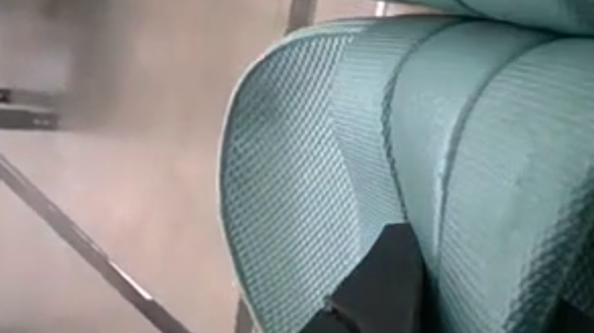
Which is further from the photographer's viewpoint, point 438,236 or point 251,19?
point 251,19

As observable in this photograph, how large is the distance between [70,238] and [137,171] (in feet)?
1.886

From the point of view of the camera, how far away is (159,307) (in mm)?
2182

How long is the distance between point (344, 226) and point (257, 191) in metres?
0.026

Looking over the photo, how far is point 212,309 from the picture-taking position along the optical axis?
1.966m

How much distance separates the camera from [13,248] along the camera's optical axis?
311.2 centimetres

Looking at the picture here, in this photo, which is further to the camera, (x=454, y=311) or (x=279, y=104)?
(x=279, y=104)

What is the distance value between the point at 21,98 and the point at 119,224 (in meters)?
1.000

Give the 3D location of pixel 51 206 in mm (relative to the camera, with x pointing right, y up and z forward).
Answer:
(-991, -159, 2816)

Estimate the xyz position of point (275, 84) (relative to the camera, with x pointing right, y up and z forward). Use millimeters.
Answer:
(-5, 19, 153)

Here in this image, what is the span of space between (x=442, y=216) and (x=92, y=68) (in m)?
2.581

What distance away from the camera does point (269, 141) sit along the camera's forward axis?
6.05 inches

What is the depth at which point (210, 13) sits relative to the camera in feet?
6.422

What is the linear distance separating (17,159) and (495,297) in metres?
3.276

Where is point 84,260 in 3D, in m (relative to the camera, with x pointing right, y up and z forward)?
(-0.783, -0.350, 2.567)

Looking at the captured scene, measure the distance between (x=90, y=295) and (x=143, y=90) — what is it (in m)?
0.814

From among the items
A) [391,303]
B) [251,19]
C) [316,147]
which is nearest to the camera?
[391,303]

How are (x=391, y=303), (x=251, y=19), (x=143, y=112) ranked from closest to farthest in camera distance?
1. (x=391, y=303)
2. (x=251, y=19)
3. (x=143, y=112)

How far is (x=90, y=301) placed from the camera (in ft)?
8.295

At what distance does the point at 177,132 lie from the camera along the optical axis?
6.884ft

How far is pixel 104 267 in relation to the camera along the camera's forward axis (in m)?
2.454

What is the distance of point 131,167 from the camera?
2.323m
